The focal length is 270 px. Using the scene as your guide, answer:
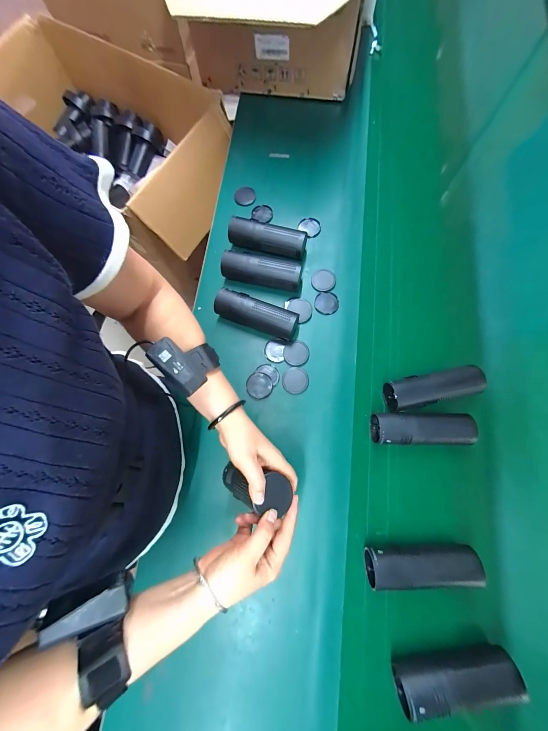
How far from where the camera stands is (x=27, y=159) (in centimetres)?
16.4

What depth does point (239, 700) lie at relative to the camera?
1.306 feet

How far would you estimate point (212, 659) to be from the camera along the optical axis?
1.371 ft

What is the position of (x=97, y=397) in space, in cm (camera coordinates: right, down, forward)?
(-12.1, 2.2, 18.4)

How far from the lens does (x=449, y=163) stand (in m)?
1.378

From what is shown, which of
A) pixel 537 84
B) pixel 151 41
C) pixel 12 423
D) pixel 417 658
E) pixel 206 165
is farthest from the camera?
pixel 151 41

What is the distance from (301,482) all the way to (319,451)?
6.7cm

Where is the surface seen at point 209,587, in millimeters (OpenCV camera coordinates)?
(-66, 225, 273)

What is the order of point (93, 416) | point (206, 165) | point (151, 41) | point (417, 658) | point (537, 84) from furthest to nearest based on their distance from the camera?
point (151, 41)
point (537, 84)
point (206, 165)
point (417, 658)
point (93, 416)

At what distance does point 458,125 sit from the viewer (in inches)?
52.65

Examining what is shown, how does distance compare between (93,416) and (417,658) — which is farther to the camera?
(417,658)

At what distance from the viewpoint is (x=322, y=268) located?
593 millimetres

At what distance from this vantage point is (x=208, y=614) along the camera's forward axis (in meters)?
0.270

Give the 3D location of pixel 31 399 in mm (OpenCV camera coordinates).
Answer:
(-136, 19, 151)

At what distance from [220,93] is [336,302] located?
2.074 feet

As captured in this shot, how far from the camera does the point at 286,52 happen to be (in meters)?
0.636

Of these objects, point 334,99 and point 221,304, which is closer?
point 221,304

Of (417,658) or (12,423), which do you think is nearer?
(12,423)

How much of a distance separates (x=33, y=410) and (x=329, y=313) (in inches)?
19.55

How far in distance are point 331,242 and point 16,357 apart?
1.953 ft

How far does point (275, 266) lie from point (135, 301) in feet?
0.994

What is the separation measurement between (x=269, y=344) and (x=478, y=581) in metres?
0.498

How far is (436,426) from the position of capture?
0.462 m
